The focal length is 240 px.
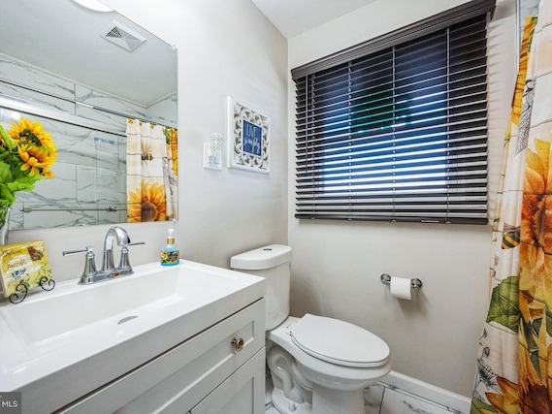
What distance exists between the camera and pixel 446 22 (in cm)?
131

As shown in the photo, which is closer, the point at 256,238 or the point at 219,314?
the point at 219,314

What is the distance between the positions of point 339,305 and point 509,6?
72.9 inches

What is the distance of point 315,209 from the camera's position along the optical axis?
174 cm

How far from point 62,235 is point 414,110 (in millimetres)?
1759

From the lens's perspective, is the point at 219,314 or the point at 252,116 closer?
the point at 219,314

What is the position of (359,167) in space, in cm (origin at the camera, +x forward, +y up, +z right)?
(158, 26, 53)

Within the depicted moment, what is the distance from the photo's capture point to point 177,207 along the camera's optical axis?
3.57 ft

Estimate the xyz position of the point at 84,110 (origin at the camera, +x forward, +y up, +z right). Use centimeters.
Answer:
(82, 34, -68)

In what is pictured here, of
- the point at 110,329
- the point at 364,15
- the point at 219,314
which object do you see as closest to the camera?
the point at 110,329

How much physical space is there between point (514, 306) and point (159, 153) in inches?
61.2

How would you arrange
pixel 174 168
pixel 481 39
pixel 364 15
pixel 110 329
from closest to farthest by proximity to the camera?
1. pixel 110 329
2. pixel 174 168
3. pixel 481 39
4. pixel 364 15

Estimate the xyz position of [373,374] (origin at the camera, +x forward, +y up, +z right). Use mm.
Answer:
(994, -678, 392)

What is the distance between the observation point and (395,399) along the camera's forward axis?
1403 mm

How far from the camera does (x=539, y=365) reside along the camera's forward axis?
834 millimetres

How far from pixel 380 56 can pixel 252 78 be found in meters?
0.80

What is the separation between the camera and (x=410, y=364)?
147 centimetres

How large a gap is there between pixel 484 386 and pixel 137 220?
1.60m

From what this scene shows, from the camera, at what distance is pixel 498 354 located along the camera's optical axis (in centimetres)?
101

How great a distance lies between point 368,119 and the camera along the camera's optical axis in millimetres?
1559

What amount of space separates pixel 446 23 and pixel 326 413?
203 cm

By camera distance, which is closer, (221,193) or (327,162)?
(221,193)

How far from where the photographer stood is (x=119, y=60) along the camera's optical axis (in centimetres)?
93
